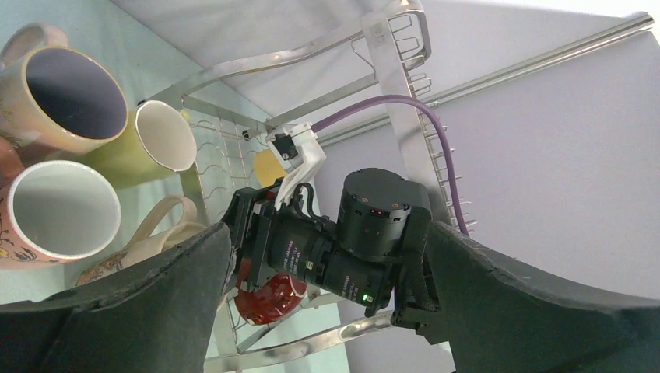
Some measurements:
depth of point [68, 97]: 320 millimeters
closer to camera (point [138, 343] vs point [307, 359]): point [138, 343]
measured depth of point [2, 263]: 266 millimeters
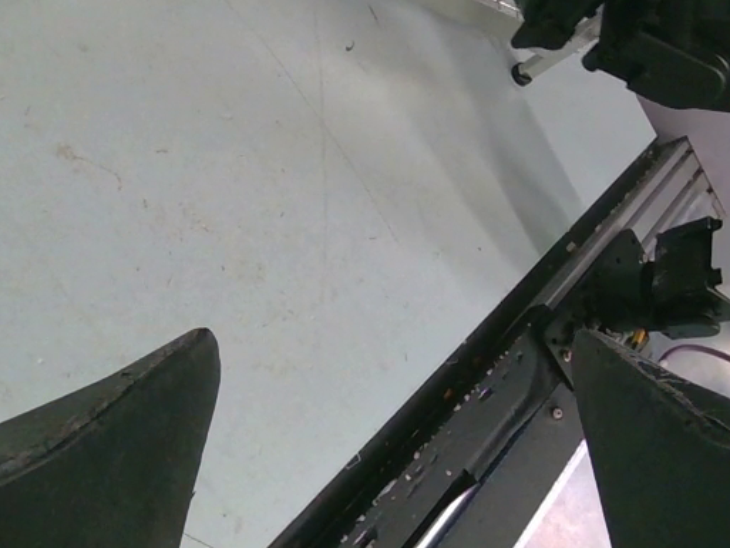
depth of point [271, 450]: 403 millimeters
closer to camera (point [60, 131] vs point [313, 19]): point [60, 131]
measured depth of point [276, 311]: 423 millimeters
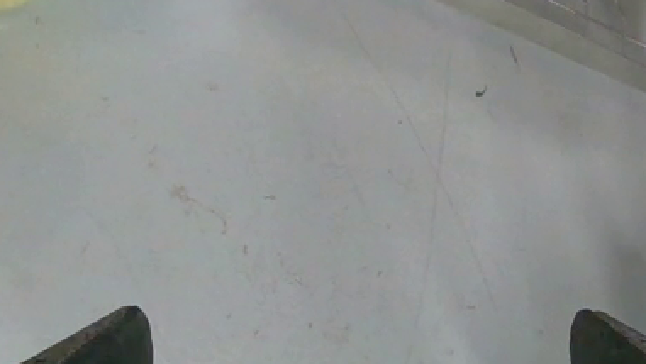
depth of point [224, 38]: 475 millimeters
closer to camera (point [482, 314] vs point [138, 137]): point [138, 137]
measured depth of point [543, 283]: 538 millimeters
